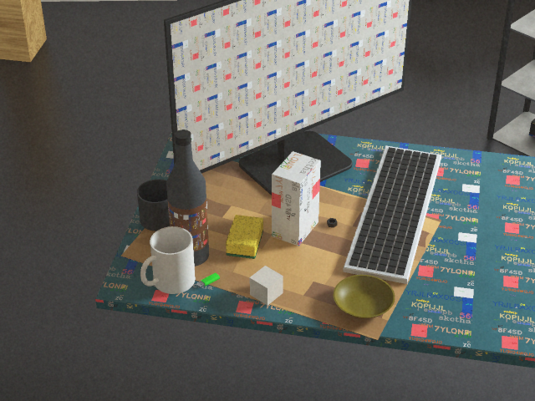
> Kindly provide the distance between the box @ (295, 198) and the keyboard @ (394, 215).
0.25 metres
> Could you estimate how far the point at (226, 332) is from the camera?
2.97 metres
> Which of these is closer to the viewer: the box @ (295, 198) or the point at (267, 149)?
the box @ (295, 198)
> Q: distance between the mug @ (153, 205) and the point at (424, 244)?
0.57 metres
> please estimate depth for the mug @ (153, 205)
2.19 metres
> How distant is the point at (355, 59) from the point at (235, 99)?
0.32 metres
